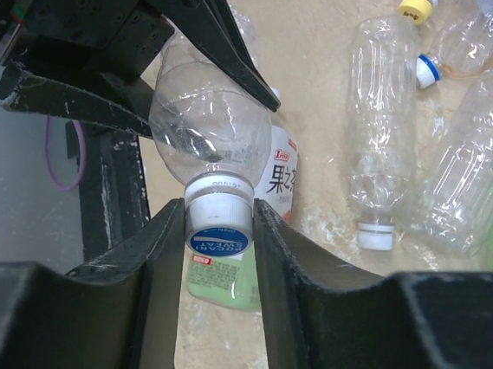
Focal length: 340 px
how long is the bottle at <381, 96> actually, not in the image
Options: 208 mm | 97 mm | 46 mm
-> 208 mm
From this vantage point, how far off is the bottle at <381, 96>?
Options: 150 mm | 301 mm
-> 301 mm
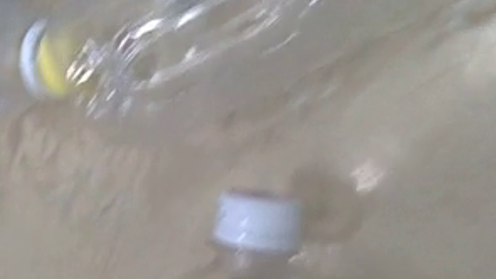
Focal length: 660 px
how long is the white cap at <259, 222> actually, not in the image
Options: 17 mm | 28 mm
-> 28 mm
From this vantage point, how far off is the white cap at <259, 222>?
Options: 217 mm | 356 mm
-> 217 mm
